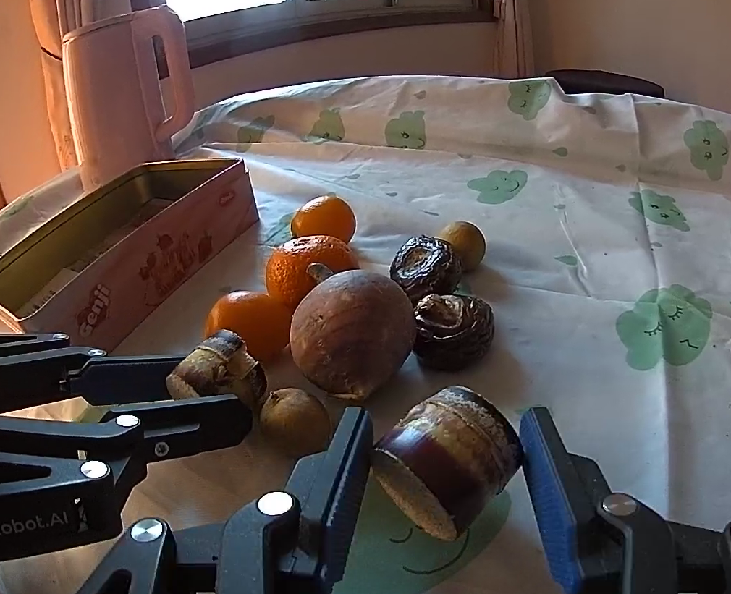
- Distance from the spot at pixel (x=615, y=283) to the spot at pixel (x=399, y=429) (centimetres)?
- 15.8 cm
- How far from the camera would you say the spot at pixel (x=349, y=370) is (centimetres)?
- 15.1 cm
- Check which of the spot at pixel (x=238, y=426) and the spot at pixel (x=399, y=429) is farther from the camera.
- the spot at pixel (x=238, y=426)
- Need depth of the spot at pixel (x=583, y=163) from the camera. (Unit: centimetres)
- 33.5 cm
